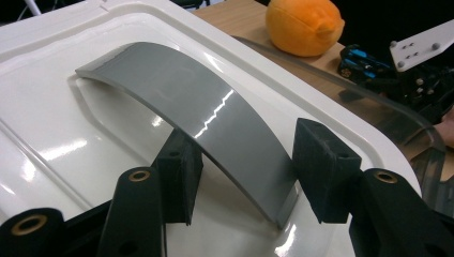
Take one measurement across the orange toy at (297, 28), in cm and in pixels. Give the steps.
True size ≈ 13.6 cm
Opposite edges: (267, 28), (343, 28)
Size in the image = 343 - 267 = 76 px
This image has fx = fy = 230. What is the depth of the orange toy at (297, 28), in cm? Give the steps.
Distance = focal length * true size / size in the image = 230 * 13.6 / 76 = 41.2 cm
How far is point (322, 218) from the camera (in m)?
0.083
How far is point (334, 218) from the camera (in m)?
0.082
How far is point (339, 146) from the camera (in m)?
0.081
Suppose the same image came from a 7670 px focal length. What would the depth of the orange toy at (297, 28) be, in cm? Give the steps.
Distance = focal length * true size / size in the image = 7670 * 13.6 / 76 = 1372.5 cm
